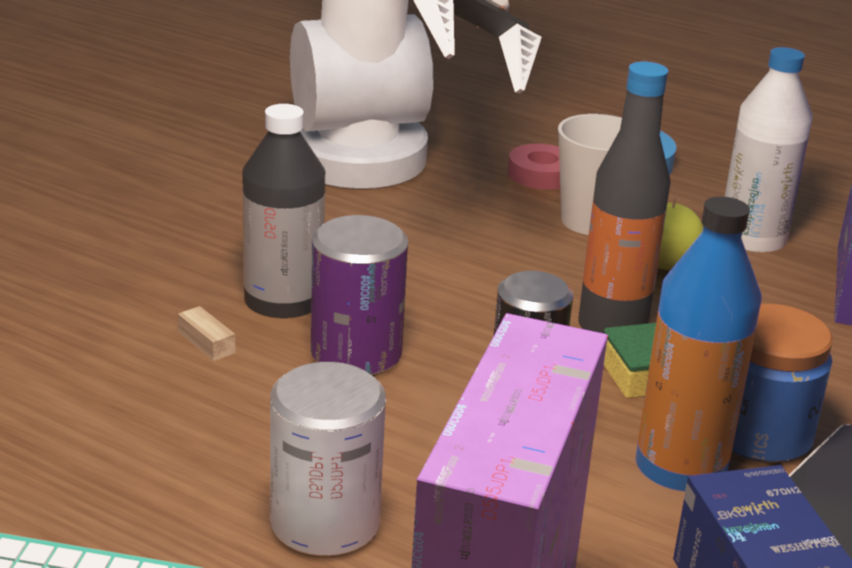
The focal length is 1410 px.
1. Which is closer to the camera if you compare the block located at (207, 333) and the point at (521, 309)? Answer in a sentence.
Of the block located at (207, 333) and the point at (521, 309), the shallower in depth is the point at (521, 309).
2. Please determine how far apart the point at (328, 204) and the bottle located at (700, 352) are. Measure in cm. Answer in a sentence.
Taking depth into account, the point at (328, 204) and the bottle located at (700, 352) are 52.0 cm apart.
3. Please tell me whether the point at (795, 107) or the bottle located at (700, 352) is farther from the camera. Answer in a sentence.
Between the bottle located at (700, 352) and the point at (795, 107), the one that lies farther from the camera is the point at (795, 107).
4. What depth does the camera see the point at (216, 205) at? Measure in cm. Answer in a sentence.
In camera coordinates, the point at (216, 205) has a depth of 135.9 cm.
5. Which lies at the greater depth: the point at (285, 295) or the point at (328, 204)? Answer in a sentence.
Seen from the camera, of the point at (285, 295) and the point at (328, 204) the further one is the point at (328, 204).
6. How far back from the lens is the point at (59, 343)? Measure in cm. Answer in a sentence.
The point at (59, 343) appears at a camera distance of 113.6 cm.
